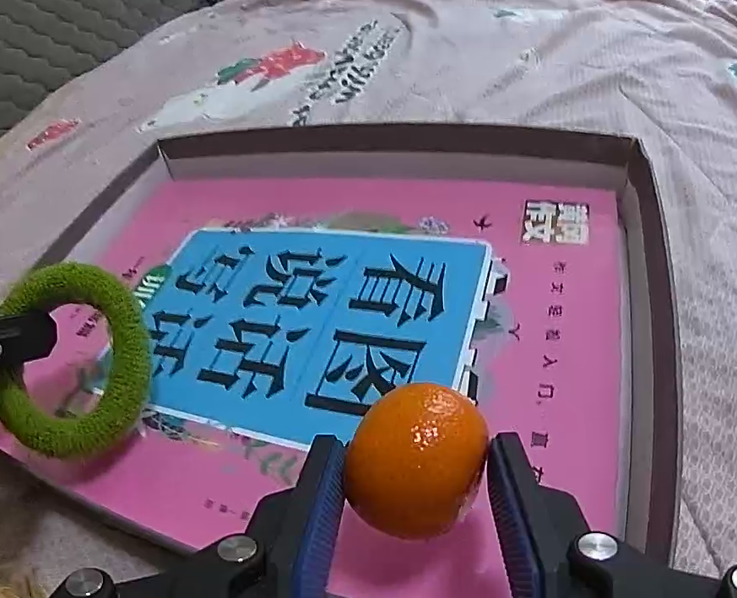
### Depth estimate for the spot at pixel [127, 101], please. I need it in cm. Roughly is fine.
Approximately 50 cm.

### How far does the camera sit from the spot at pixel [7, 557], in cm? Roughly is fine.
Depth: 15 cm.

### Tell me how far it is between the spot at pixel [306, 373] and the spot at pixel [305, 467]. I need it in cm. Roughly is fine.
Close to 10 cm.

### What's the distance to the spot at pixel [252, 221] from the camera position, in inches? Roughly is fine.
Estimated at 11 in.

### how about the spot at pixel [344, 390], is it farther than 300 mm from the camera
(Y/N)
N

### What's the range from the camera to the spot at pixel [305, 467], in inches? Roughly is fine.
4 in or so.

